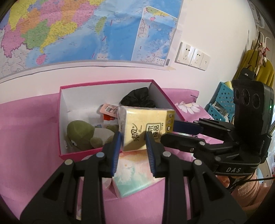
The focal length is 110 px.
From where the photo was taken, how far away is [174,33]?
27.3cm

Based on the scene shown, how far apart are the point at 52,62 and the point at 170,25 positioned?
0.372 metres

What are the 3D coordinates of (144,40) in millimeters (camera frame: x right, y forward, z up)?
(31, 269, 200)

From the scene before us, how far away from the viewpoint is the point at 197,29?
0.274 meters

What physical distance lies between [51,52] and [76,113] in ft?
0.645

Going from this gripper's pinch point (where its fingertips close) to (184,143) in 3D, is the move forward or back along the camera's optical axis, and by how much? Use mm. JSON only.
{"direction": "back", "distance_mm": 29}

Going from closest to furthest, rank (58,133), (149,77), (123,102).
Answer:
(58,133) → (123,102) → (149,77)

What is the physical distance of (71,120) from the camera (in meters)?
0.264

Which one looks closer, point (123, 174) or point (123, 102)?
point (123, 174)

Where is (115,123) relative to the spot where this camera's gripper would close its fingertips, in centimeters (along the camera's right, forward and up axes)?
(-4.3, 12.7, -0.3)

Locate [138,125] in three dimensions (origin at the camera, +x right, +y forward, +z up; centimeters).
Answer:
(0.6, 11.5, -1.9)

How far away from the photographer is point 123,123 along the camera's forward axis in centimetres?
11.5

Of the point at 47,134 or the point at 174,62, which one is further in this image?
the point at 174,62

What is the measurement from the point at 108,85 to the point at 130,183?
24.1 centimetres

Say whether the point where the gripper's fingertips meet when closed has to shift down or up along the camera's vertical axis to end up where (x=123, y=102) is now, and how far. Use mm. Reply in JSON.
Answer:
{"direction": "up", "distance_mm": 53}

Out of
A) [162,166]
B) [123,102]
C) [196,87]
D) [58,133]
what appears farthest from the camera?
[196,87]

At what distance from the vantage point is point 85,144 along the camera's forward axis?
0.594 feet

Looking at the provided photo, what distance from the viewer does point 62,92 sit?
0.225 metres

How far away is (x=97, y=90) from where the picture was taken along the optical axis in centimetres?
27.8

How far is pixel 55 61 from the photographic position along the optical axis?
0.208 metres

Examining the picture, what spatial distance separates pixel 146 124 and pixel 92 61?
0.796ft

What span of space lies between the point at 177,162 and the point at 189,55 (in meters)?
0.432

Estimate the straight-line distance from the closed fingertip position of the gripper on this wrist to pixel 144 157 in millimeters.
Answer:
91

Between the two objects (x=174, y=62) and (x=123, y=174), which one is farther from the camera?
(x=174, y=62)

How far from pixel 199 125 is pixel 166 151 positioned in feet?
0.302

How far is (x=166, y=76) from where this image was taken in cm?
39.8

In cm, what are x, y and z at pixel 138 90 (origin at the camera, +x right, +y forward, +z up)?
(1.6, 33.0, 5.7)
